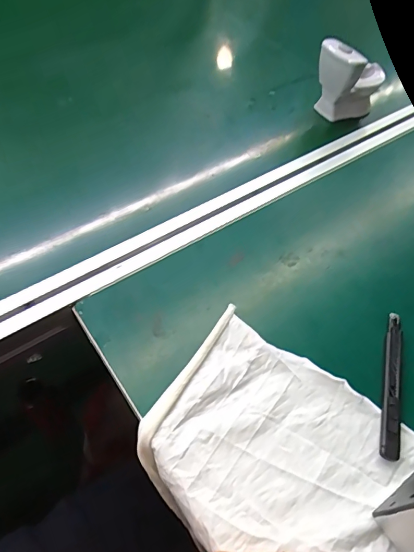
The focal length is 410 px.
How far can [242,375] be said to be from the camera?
36.3 centimetres

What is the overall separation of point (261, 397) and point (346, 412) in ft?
0.25

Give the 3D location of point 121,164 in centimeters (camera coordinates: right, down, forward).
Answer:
(-19.7, -25.7, 94.9)

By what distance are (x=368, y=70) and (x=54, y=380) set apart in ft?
2.58

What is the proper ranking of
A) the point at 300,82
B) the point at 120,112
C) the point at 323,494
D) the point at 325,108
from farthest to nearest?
the point at 120,112 > the point at 300,82 > the point at 325,108 > the point at 323,494

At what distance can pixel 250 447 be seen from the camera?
0.33 metres

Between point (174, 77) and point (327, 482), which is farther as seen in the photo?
point (174, 77)

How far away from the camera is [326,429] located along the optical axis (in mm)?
345

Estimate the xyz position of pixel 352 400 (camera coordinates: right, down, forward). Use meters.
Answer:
(0.127, 0.109, 0.358)

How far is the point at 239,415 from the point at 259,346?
6.4 cm

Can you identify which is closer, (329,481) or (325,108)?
(329,481)

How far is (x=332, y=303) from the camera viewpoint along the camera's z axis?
5.458ft

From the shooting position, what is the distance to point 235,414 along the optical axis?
1.135 ft

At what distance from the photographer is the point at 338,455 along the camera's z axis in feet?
1.09

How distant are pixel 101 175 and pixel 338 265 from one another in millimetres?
1058

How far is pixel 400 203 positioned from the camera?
1.55m

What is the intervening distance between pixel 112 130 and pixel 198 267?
44.1cm

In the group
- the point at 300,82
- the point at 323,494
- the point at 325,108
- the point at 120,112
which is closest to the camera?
the point at 323,494

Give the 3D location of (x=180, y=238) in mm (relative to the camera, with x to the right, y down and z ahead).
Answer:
(-55, -77, 847)

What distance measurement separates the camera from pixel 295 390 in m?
0.36

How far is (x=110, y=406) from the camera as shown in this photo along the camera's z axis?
853 mm

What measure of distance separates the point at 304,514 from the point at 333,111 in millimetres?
515
